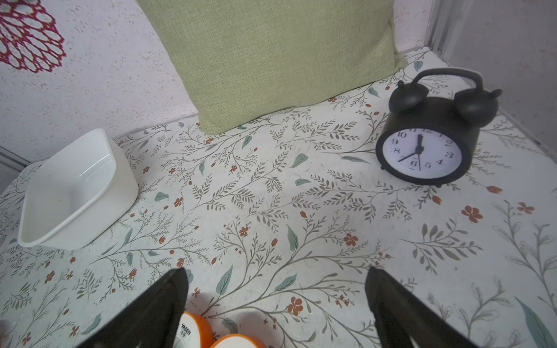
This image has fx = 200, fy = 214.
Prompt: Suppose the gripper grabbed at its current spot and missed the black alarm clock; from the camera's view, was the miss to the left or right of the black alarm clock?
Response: left

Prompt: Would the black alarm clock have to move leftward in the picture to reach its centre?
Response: yes

